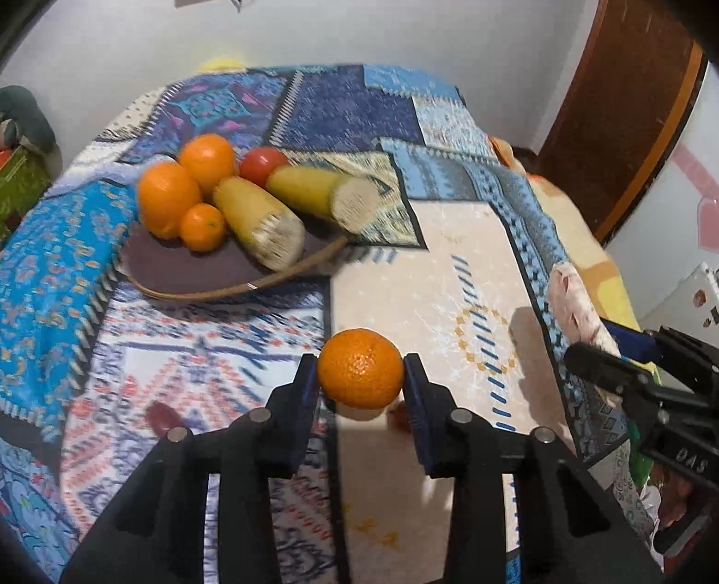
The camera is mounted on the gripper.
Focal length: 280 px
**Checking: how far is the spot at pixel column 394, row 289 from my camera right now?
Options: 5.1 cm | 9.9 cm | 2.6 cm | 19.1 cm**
19.1 cm

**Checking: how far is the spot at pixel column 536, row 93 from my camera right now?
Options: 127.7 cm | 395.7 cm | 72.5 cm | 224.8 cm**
127.7 cm

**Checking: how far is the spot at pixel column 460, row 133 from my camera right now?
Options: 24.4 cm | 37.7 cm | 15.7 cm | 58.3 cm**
37.7 cm

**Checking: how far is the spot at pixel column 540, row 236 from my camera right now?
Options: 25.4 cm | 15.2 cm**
25.4 cm

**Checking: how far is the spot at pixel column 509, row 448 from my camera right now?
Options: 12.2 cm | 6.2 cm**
6.2 cm

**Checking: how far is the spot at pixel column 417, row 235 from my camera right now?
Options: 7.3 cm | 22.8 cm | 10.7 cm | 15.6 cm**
22.8 cm

